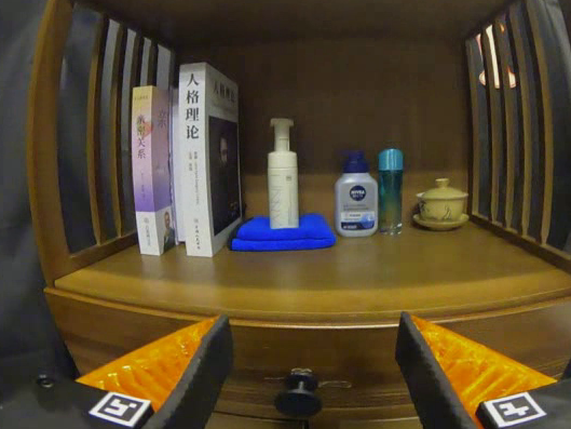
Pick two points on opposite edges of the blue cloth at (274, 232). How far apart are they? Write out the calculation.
Real size ~ 12.5 cm
Opposite edges: (235, 235), (331, 230)
Size in pixels = sqrt((331 - 235)**2 + (235 - 230)**2) = 96 px
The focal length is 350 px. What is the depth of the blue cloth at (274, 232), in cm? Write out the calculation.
Depth = focal length * real size / size in pixels = 350 * 12.5 / 96 = 45.6 cm
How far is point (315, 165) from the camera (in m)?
0.597
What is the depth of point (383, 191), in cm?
50.7
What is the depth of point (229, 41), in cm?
55.9
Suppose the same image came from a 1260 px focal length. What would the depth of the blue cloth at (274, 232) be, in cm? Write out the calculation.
Depth = focal length * real size / size in pixels = 1260 * 12.5 / 96 = 164.1 cm
